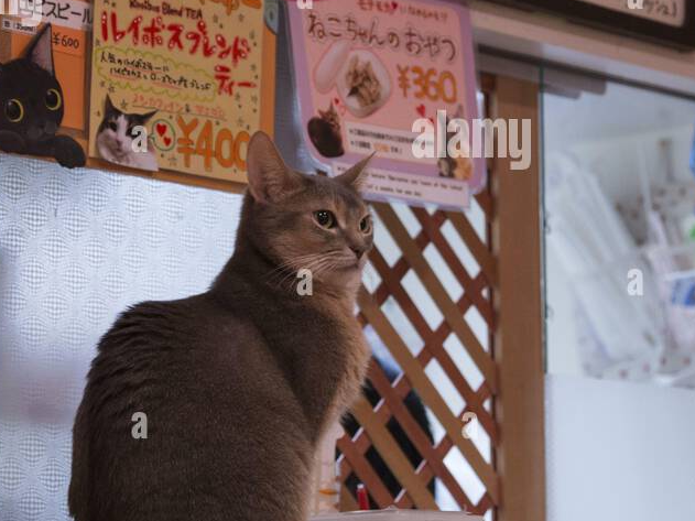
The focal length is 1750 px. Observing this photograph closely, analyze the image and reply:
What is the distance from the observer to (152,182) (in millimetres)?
1982

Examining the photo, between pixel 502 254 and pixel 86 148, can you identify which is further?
pixel 502 254

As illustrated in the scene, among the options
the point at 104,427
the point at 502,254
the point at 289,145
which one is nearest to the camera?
the point at 104,427

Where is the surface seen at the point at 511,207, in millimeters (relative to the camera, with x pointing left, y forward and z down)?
(-236, 2506, -76)

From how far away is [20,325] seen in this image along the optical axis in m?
1.86

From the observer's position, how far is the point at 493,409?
248 centimetres

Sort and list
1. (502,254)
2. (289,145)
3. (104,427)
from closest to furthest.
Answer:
(104,427) → (289,145) → (502,254)

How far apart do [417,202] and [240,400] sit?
535 millimetres

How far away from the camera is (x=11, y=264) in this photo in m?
1.86

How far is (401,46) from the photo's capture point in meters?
2.23

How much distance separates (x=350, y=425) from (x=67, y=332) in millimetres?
507

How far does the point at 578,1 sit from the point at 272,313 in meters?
0.81

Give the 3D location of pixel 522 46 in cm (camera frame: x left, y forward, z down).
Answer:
(-25, 245, -30)

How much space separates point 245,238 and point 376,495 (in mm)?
484

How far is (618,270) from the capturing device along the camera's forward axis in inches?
114

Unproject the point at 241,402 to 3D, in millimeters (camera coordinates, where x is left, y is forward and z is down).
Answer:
(107, 1793, 144)

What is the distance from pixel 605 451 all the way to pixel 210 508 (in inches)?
40.1

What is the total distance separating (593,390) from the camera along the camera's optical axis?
260 centimetres

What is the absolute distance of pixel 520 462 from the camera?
2.48 meters

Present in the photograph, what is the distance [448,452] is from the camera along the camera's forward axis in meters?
2.41

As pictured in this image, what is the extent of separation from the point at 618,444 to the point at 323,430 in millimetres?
881

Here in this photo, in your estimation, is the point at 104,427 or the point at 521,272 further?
the point at 521,272

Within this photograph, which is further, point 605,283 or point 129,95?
point 605,283
